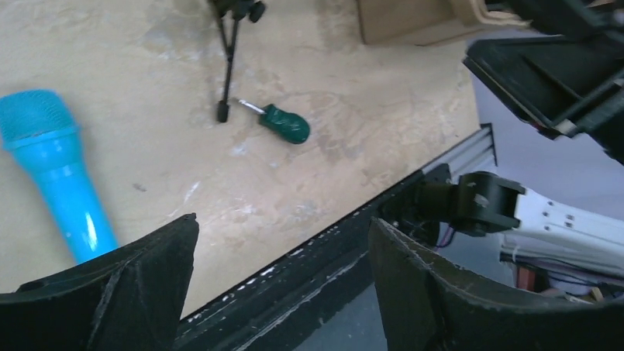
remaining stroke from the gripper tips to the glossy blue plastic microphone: 9.2 centimetres
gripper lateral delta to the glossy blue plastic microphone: Left 17.3 centimetres
